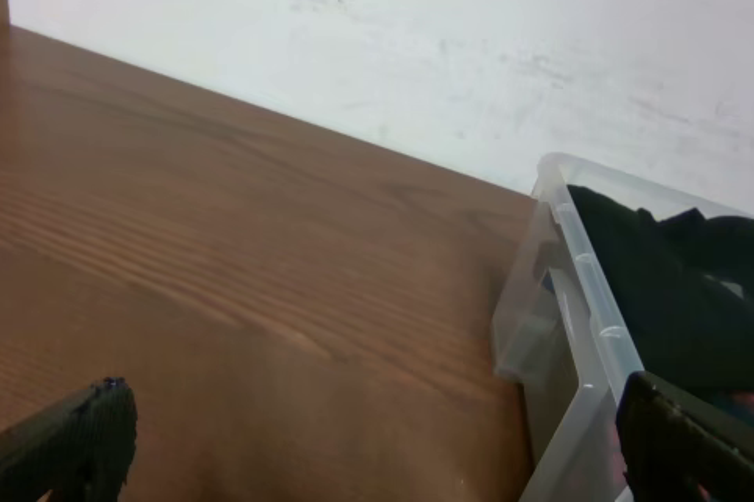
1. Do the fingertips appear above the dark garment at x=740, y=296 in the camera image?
no
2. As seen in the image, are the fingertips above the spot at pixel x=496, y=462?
yes
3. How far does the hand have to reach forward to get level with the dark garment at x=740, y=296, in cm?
15.0cm
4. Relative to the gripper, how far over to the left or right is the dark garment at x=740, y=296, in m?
0.197m right
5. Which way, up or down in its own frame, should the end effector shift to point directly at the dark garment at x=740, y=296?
down
